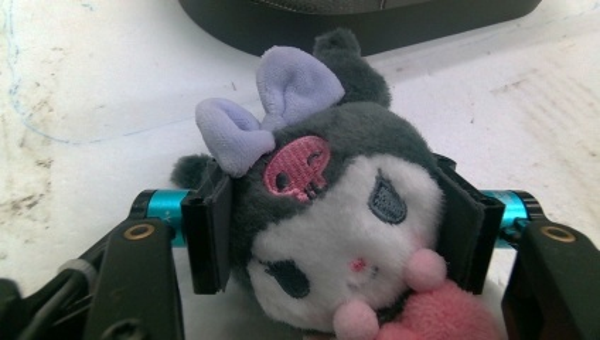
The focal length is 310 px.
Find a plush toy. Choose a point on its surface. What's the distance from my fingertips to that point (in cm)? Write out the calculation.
Where the fingertips would meet: pixel (326, 190), depth ≈ 11.4 cm
Plush toy: pixel (330, 166), depth ≈ 7.9 cm
Forward = object depth − fingertip depth = 7.9 − 11.4 = -3.5 cm
Right of the fingertips ≈ -0.2 cm
Down from the fingertips ≈ -0.8 cm
Total distance = √(forward² + right² + down²) = √((-3.5)² + (-0.2)² + (-0.8)²) = 3.6 cm
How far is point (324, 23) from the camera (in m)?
0.15
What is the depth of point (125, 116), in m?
0.14
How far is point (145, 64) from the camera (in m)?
0.15
